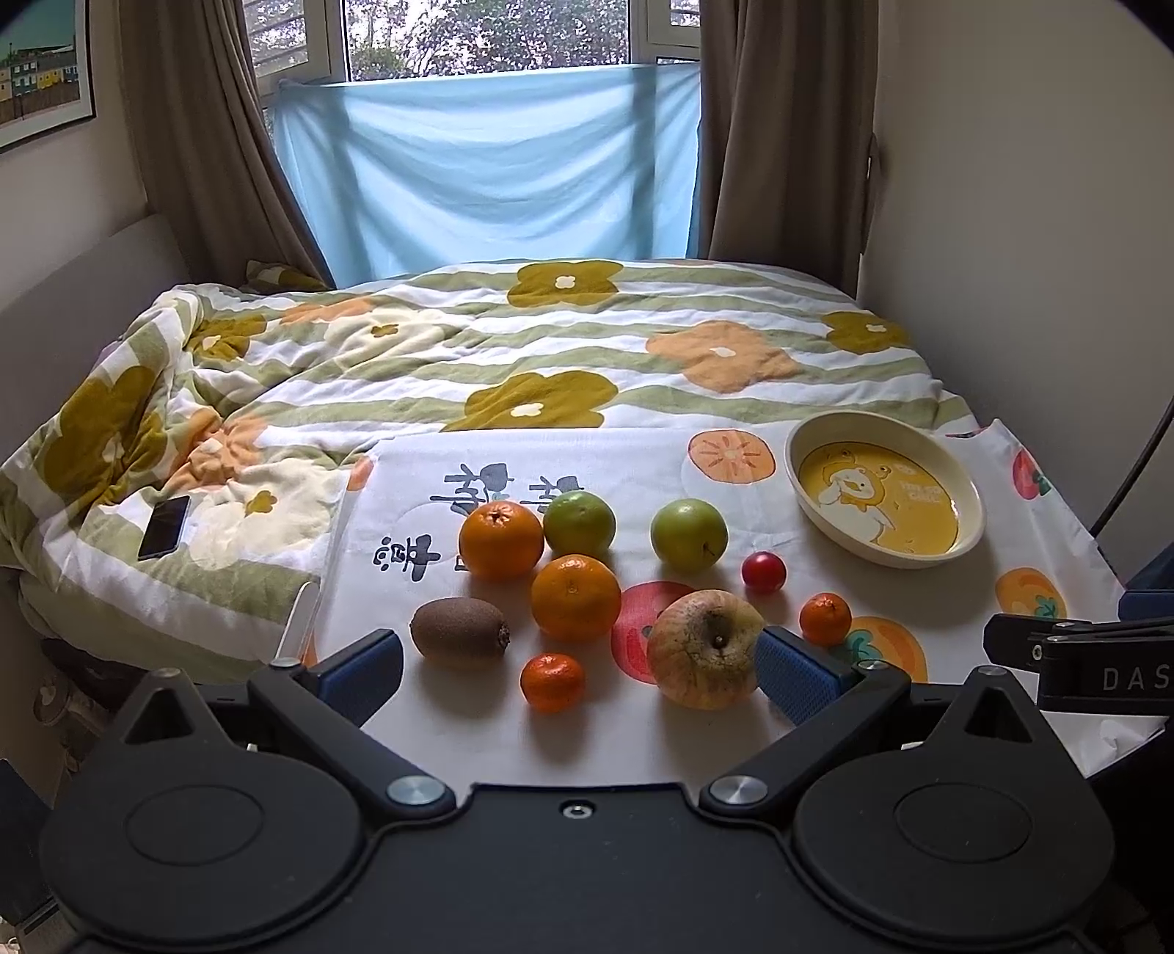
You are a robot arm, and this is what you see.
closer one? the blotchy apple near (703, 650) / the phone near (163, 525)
Going with the blotchy apple.
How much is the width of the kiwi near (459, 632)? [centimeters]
It's about 4.5 centimeters across.
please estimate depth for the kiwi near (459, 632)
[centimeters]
It's 32.1 centimeters away.
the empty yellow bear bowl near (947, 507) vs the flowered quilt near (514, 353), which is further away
The flowered quilt, it's more distant.
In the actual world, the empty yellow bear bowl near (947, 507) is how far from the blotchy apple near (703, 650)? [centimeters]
Best guess: 31.6 centimeters.
